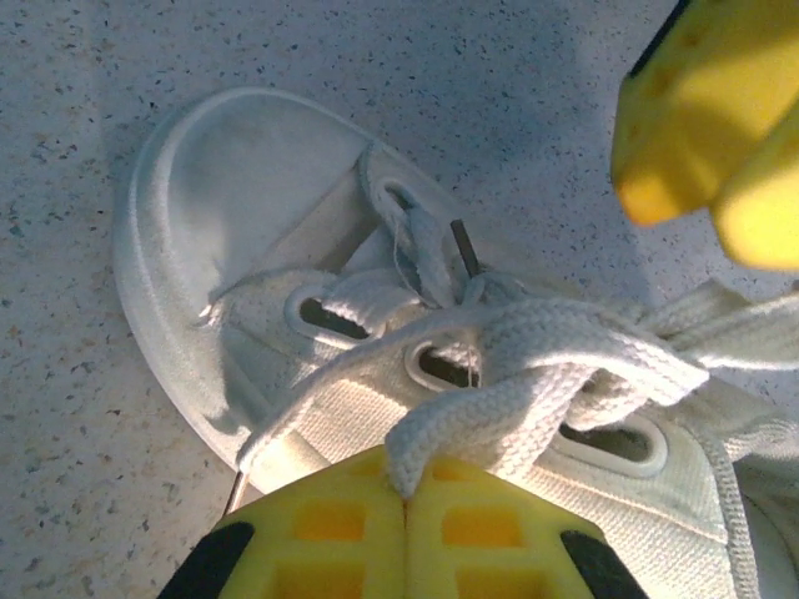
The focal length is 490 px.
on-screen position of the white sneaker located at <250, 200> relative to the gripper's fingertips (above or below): Above.
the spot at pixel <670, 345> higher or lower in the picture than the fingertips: Higher.
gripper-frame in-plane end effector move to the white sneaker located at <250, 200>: Left: 3.8 centimeters, then up: 4.1 centimeters.
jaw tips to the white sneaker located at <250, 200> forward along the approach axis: 4.8 centimeters.
